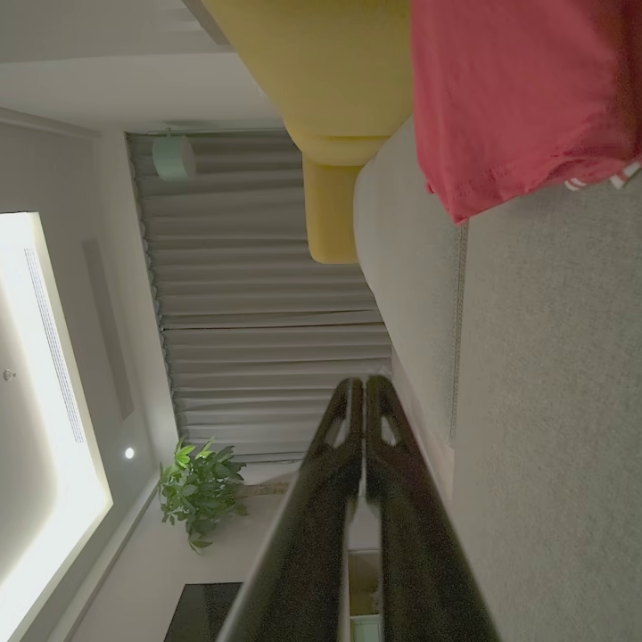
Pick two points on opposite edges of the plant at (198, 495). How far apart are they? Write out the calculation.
Actual span ≈ 58.0 cm
Opposite edges: (160, 498), (237, 492)
Span in pixels = √((237 - 160)² + (498 - 492)²) = 77 px
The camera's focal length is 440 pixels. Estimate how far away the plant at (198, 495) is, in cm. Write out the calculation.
Depth = focal length × actual span / span in pixels = 440 × 58.0 / 77 = 331.4 cm
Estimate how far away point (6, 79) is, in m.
1.697
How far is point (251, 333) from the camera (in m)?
3.875
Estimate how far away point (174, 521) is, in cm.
345.8
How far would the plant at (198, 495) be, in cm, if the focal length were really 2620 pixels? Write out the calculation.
Depth = focal length × actual span / span in pixels = 2620 × 58.0 / 77 = 1973.5 cm
